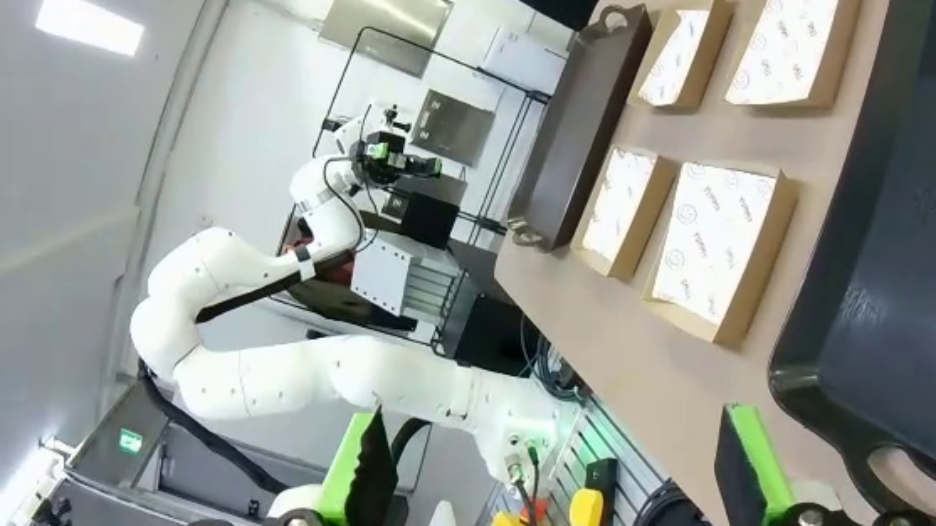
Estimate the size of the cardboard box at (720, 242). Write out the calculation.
Physical size ≈ 14.5 cm
Opposite edges: (693, 333), (743, 169)
Size in pixels = √((743 − 693)² + (333 − 169)²) = 171 px
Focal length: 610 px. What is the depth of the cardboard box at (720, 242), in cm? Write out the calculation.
Depth = focal length × physical size / size in pixels = 610 × 14.5 / 171 = 51.7 cm
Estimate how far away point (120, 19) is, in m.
2.38
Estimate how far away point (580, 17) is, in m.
2.81
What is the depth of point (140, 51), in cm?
276.3
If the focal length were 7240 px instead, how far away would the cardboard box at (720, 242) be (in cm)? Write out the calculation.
Depth = focal length × physical size / size in pixels = 7240 × 14.5 / 171 = 613.9 cm
